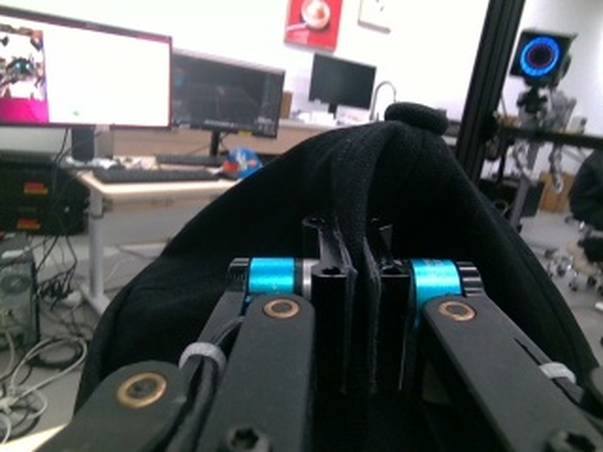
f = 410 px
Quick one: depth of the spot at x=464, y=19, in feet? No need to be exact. about 12 ft
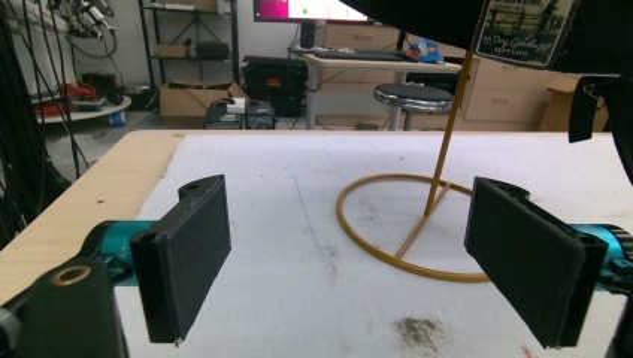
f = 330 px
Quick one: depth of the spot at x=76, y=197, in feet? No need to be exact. about 1 ft
